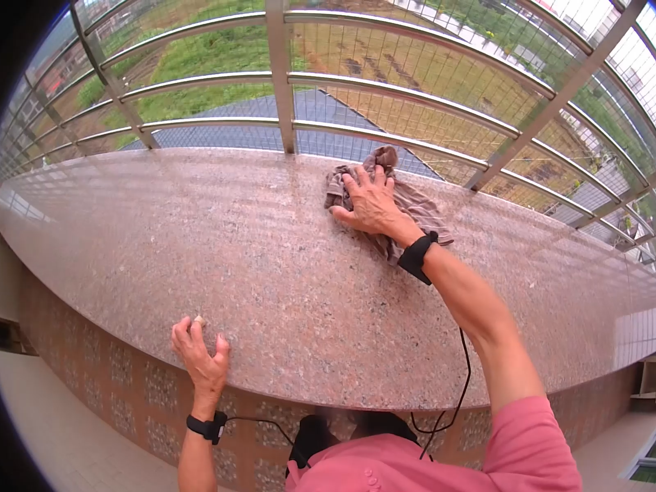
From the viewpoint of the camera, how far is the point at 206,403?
0.316m

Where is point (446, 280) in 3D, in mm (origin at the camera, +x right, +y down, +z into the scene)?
(156, 45, 305)

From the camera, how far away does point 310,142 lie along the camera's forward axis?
1.681ft

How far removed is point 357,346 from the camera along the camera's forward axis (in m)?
0.392

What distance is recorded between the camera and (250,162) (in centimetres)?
50.5

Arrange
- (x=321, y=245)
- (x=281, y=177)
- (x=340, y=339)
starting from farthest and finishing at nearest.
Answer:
(x=281, y=177) > (x=321, y=245) > (x=340, y=339)

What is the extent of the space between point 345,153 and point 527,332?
56.2 cm

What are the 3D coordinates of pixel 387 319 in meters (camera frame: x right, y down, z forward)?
(0.099, 0.125, 0.407)

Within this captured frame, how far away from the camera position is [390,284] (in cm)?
42.6

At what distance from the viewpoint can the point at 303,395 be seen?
0.366m

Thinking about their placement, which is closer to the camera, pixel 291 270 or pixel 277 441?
pixel 291 270

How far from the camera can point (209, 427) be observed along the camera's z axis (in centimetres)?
30.7

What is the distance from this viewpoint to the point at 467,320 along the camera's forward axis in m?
0.275

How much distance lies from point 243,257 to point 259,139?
270mm

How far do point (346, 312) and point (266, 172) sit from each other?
318mm

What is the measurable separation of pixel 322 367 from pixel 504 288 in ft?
1.289

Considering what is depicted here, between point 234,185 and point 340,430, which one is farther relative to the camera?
point 340,430

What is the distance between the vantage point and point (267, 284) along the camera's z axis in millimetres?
423

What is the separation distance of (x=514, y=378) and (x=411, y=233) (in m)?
0.247

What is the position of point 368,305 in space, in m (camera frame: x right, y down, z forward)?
(0.068, 0.101, 0.414)

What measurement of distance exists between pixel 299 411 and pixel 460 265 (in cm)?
114.3

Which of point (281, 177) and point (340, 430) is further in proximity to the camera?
point (340, 430)

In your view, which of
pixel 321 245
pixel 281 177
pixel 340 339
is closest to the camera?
pixel 340 339
